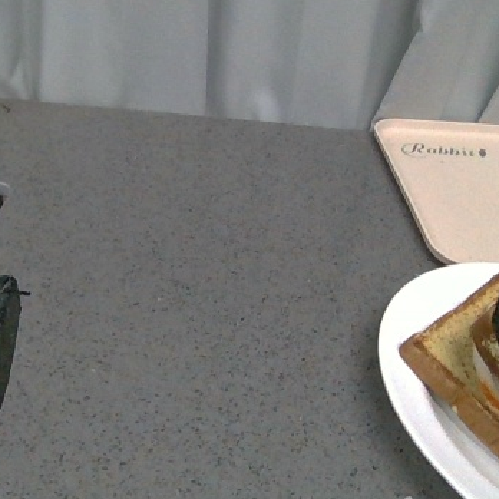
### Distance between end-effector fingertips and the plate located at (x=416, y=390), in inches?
Approximately 11.8 inches.

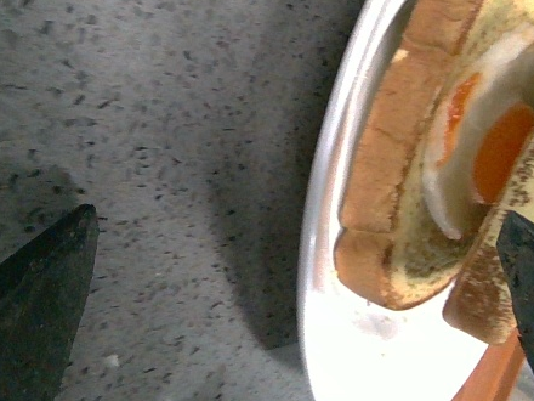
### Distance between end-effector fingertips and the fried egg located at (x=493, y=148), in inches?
Approximately 3.4 inches.

